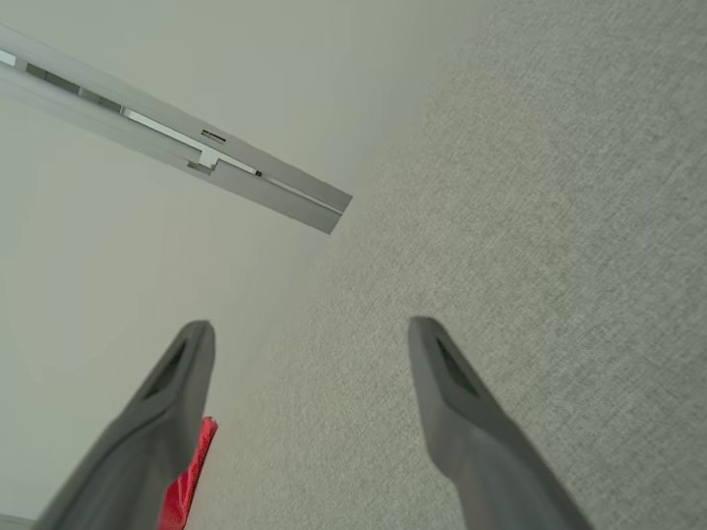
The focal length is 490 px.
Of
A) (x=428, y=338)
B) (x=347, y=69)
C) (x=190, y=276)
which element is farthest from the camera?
(x=190, y=276)

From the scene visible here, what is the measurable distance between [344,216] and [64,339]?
0.648m

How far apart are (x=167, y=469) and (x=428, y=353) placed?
0.053 m

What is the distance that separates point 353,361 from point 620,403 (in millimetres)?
171

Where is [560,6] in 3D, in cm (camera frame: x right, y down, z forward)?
(11.0, -13.8, 28.1)

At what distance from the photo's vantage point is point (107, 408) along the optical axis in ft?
2.966

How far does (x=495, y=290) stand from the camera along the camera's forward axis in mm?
232

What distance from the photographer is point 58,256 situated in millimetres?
741

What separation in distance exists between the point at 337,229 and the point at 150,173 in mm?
388

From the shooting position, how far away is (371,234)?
1.222 ft

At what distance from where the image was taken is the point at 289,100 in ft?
2.275

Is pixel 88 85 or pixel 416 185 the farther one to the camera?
pixel 88 85

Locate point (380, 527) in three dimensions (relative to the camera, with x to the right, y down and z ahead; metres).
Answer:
(0.013, 0.129, 0.234)

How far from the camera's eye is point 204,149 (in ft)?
2.309

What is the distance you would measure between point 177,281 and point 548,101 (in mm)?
680

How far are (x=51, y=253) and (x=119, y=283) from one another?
0.380ft

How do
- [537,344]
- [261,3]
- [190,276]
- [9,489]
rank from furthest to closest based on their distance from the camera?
[9,489]
[190,276]
[261,3]
[537,344]

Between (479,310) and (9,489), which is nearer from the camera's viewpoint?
(479,310)

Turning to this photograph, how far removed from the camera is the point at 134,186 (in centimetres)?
71.1

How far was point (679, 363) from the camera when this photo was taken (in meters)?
0.157

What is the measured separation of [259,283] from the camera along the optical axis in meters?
0.828

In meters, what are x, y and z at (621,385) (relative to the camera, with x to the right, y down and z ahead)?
(0.088, 0.040, 0.168)

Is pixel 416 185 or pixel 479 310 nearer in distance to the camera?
pixel 479 310
